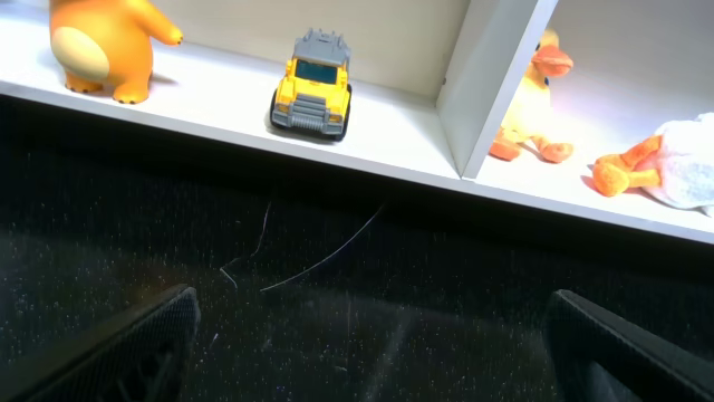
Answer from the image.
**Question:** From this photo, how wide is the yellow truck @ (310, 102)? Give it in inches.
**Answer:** 2.1in

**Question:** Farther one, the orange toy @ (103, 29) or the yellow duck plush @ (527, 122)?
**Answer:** The yellow duck plush.

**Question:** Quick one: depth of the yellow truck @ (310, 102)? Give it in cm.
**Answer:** Depth: 27.3cm.

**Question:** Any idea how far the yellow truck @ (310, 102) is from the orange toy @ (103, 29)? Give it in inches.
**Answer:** Best guess: 5.9in.

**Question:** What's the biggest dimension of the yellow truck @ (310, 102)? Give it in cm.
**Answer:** Around 8.0cm long.

